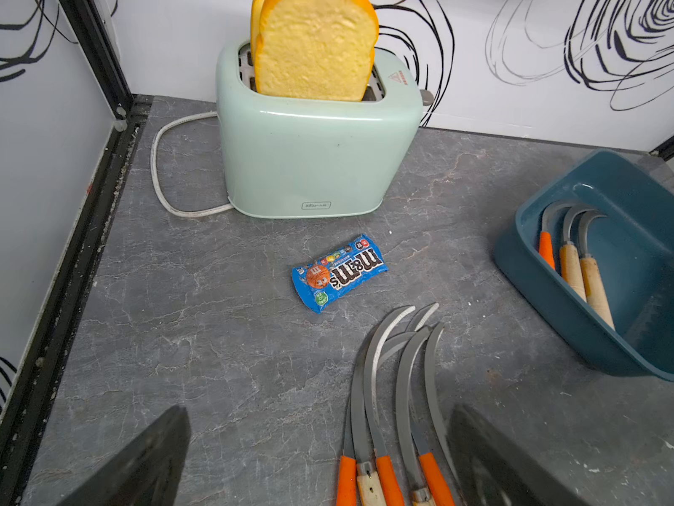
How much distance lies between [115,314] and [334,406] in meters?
0.26

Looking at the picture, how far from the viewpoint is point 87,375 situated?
260 millimetres

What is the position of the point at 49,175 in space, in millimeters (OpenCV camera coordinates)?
(-359, -90, 327)

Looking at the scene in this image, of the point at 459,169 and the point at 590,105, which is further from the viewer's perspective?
the point at 590,105

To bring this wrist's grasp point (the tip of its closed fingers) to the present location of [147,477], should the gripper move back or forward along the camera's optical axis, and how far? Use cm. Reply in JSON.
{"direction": "back", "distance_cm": 2.5}

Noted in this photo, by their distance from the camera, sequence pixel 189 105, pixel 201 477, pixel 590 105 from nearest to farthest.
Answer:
pixel 201 477 < pixel 189 105 < pixel 590 105

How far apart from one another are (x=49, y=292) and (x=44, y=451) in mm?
182

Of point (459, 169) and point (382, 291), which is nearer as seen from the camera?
point (382, 291)

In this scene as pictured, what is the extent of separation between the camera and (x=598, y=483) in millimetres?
332

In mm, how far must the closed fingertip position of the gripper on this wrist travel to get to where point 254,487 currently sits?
231

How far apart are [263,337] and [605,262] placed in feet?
1.84

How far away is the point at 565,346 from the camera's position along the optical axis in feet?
1.34

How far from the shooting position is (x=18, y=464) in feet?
0.82

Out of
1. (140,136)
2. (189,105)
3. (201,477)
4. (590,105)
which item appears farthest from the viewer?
(590,105)

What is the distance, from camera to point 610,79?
23.06 inches

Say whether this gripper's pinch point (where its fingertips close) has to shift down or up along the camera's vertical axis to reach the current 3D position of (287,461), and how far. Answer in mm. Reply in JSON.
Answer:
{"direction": "down", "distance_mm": 138}

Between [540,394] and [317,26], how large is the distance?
446 mm

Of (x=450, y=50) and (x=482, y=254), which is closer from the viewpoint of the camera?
(x=482, y=254)

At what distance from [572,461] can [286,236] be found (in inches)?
16.38

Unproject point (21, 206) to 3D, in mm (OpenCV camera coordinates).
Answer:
(-351, -49, 289)

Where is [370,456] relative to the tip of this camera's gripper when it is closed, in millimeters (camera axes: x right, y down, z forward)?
(39, 139, 189)

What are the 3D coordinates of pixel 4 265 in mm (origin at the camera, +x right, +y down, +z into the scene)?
(-347, 11, 270)

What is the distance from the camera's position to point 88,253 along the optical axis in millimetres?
333

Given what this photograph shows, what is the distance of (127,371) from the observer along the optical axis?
270mm

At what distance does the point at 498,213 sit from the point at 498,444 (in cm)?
50.0

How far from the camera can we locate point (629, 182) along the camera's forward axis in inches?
21.25

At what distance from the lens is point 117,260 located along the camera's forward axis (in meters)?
0.32
